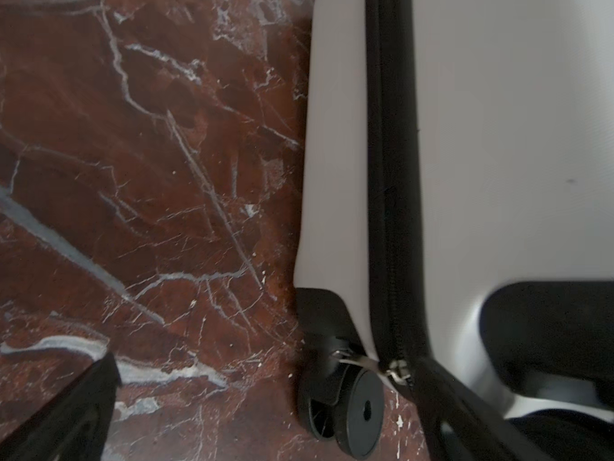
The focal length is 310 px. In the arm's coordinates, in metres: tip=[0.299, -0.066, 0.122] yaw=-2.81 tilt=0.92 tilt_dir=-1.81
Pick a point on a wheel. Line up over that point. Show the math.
Wheel: at (316, 414)
Going straight down, the gripper lands at: (149, 337)
Offset right in the picture ≈ 0.123 m
Offset up in the picture ≈ -0.057 m
Picture right, in the arm's axes = (cos(yaw), sin(yaw)) = (cos(-2.81), sin(-2.81)) = (-0.946, -0.326)
Picture up, in the arm's axes = (-sin(yaw), cos(yaw)) = (0.326, -0.946)
Move = offset right × picture right + offset up × picture up = 0.123 × (-0.946, -0.326) + (-0.057) × (0.326, -0.946) = (-0.135, 0.014) m
New position = tip + move = (0.299, -0.066) + (-0.135, 0.014) = (0.164, -0.052) m
Distance to move = √((-0.135)² + 0.014²) = 0.136 m
Lined up before moving (within 0.02 m)? 0.136 ≥ 0.02, so no
